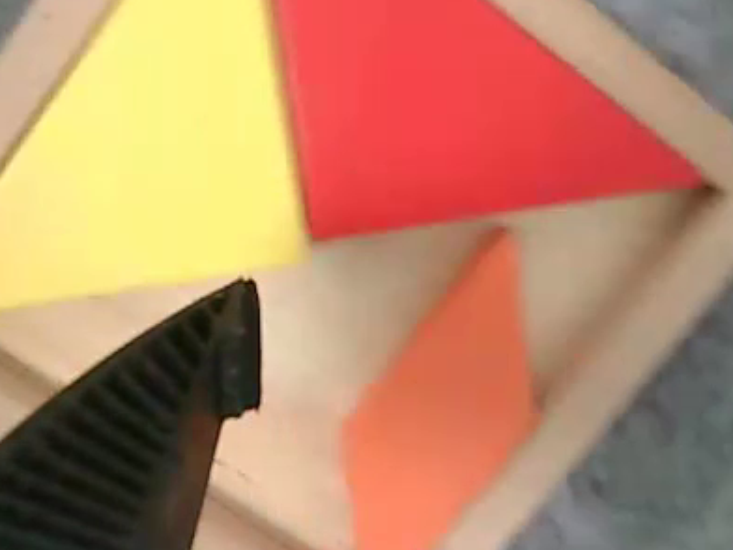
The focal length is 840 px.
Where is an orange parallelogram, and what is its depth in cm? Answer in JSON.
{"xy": [438, 438], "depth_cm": 16.0}
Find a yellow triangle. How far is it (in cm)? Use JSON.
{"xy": [141, 137], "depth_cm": 14.4}
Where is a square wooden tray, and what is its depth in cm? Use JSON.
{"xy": [47, 43], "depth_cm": 13.9}
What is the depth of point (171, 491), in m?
0.090
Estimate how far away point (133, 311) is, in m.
0.155
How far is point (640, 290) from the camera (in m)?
0.159
